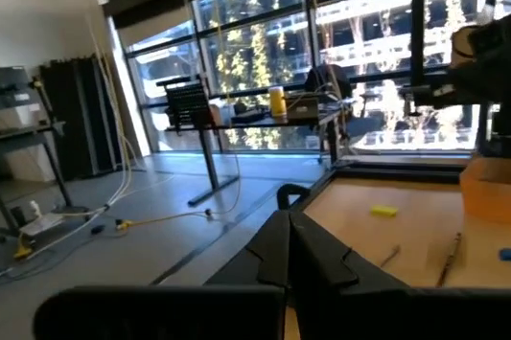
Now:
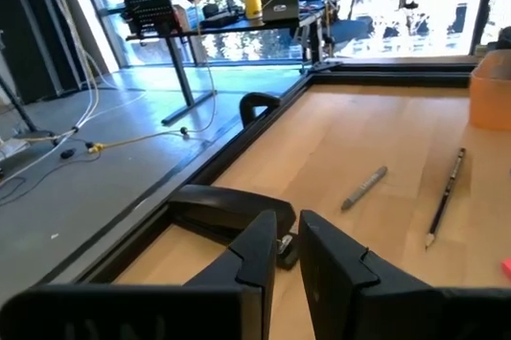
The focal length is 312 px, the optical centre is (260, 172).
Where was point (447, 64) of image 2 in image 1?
[448, 165]
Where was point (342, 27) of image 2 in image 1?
[357, 123]
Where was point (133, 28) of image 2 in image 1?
[173, 121]
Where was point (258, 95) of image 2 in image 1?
[293, 185]
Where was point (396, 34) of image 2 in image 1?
[407, 127]
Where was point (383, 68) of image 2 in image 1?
[394, 166]
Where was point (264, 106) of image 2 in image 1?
[297, 195]
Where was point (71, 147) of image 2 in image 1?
[101, 223]
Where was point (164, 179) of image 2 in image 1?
[187, 258]
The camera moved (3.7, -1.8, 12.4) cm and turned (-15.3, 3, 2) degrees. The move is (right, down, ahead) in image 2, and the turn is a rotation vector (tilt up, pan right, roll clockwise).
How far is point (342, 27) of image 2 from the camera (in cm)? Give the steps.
In image 1: (357, 123)
Lens distortion: small
Without the rotation = (357, 123) rotated by (15.3, -3, -2) degrees = (343, 30)
Shift in y = 30 - 27 = 3 px, too small to triangulate
Estimated depth: about 267.7 cm
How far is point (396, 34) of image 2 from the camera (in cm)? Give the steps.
In image 1: (407, 127)
Lens distortion: small
Without the rotation = (407, 127) rotated by (15.3, -3, -2) degrees = (395, 33)
Shift in x = 395 - 396 = -1 px, too small to triangulate
Estimated depth: about 276.9 cm
